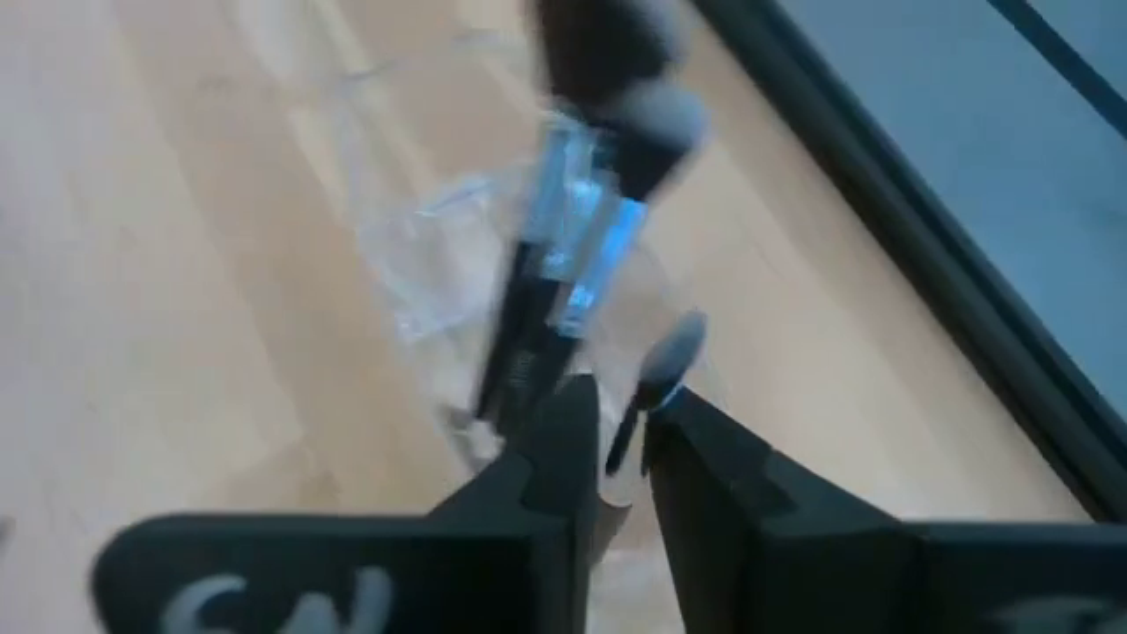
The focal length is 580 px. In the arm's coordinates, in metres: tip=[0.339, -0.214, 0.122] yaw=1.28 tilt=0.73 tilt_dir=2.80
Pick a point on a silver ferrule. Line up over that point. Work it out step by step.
Silver ferrule: at (590, 212)
Spot straight below the gripper: (577, 472)
Offset right in the image ≈ -0.002 m
Offset up in the image ≈ 0.058 m
Image right, in the arm's axes = (cos(yaw), sin(yaw)) = (cos(1.28), sin(1.28)) = (0.287, 0.958)
Image up, in the arm's axes = (-sin(yaw), cos(yaw)) = (-0.958, 0.287)
Move = offset right × image right + offset up × image up = -0.002 × (0.287, 0.958) + 0.058 × (-0.958, 0.287) = (-0.056, 0.015) m
Target = tip + move = (0.339, -0.214) + (-0.056, 0.015) = (0.283, -0.199) m
Distance to move = √((-0.056)² + 0.015²) = 0.058 m
Already lined up (within 0.02 m)? 0.058 ≥ 0.02, so no
